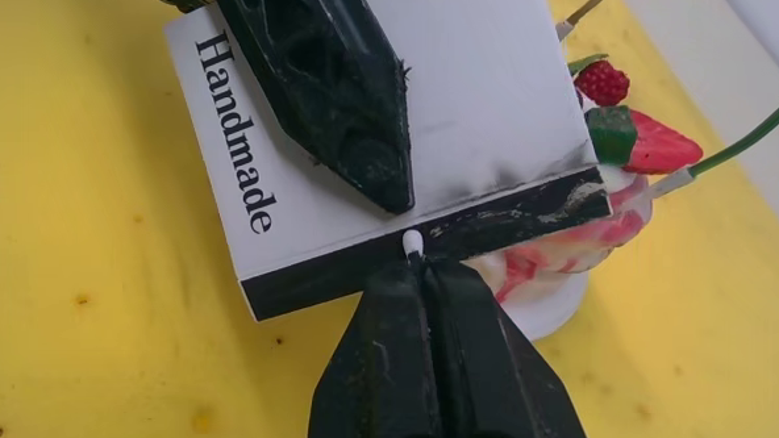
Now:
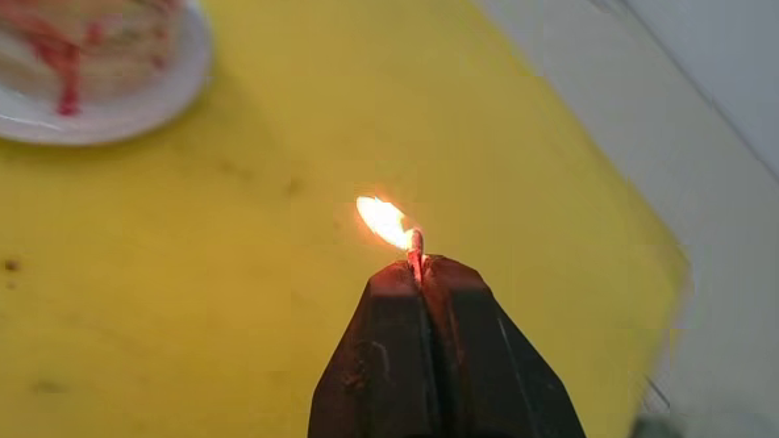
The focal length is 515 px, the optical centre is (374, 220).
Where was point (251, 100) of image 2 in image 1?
[606, 310]
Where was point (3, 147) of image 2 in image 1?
hidden
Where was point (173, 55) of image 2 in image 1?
hidden
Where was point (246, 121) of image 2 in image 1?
[603, 332]
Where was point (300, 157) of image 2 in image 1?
[645, 378]
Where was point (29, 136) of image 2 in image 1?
hidden
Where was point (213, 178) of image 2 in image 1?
[579, 387]
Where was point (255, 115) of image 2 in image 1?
[610, 326]
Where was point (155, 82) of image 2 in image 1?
[559, 292]
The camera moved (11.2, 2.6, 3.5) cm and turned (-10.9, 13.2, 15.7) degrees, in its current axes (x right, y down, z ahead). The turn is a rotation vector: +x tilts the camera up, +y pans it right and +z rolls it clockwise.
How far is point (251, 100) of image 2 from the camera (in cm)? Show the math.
In image 1: (606, 310)
Lens distortion: small
Corrected for the turn = (606, 310) rotated by (10.9, -13.2, -15.7) degrees = (476, 164)
Shift in x = 476 - 251 = 225 px
Pixels from centre = 476 - 374 = 102 px
Depth = (focal length * move right - pixels from centre * move ahead) / shift = (515 * 11.2 - 102 * 3.5) / 225 = (5768 - 357) / 225 = 5411 / 225 = 24.0 cm
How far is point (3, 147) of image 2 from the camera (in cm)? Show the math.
In image 1: hidden, so can't triangulate
Depth ≈ 17.8 cm
